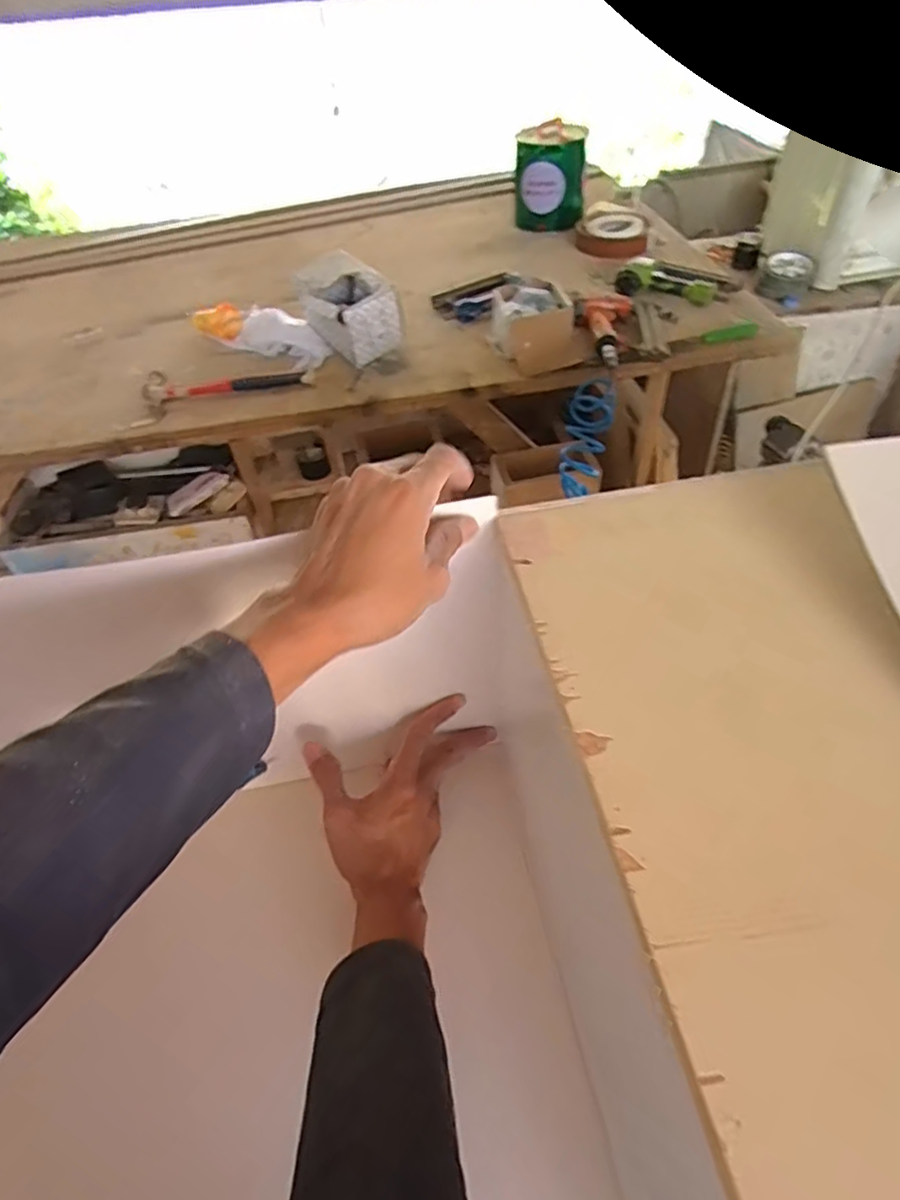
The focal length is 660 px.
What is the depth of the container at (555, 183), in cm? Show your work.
Edges: (554, 119), (550, 232)
Physical size across the view ≈ 27.7 cm
Size in pixels = √((554 − 550)² + (232 − 119)²) = 113 px
Distance = focal length × physical size ÷ size in pixels = 660 × 27.7 ÷ 113 = 161.8 cm
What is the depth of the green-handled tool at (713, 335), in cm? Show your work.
Edges: (669, 343), (758, 329)
Physical size across the view ≈ 17.1 cm
Size in pixels = √((758 − 669)² + (343 − 329)²) = 90 px
Distance = focal length × physical size ÷ size in pixels = 660 × 17.1 ÷ 90 = 125.4 cm
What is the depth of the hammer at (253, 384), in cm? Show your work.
Edges: (142, 388), (306, 385)
Physical size across the view ≈ 31.3 cm
Size in pixels = √((306 − 142)² + (388 − 385)²) = 164 px
Distance = focal length × physical size ÷ size in pixels = 660 × 31.3 ÷ 164 = 126.0 cm
